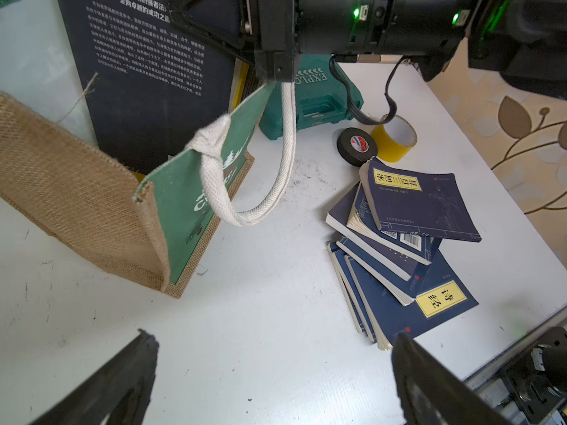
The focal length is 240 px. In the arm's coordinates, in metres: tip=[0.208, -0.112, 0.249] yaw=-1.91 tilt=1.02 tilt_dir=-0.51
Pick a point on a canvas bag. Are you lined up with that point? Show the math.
Canvas bag: at (14, 163)
Spot straight below the gripper: (222, 355)
Gap right in the image ~ -0.150 m
Gap up in the image ~ 0.091 m
Image right, in the arm's axes = (cos(yaw), sin(yaw)) = (cos(-1.91), sin(-1.91)) = (-0.333, -0.943)
Image up, in the arm's axes = (-sin(yaw), cos(yaw)) = (0.943, -0.333)
Move = gap right * image right + gap up * image up = -0.150 * (-0.333, -0.943) + 0.091 * (0.943, -0.333) = (0.136, 0.111) m
Target = tip + move = (0.208, -0.112) + (0.136, 0.111) = (0.344, -0.001) m
Length of the move = sqrt(0.136**2 + 0.111**2) = 0.176 m
Lined up (within 0.02 m)? 0.176 >= 0.02, so no
